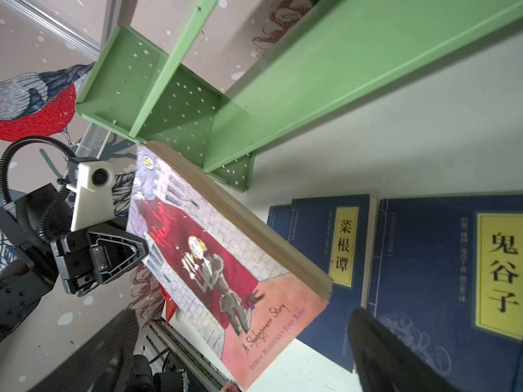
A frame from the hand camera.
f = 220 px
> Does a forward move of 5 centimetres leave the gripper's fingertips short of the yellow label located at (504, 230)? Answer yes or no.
Yes
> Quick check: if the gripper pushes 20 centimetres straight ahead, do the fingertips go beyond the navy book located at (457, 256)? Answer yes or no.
Yes
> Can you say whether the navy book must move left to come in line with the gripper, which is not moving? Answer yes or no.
Yes
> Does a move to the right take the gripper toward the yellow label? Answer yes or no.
Yes
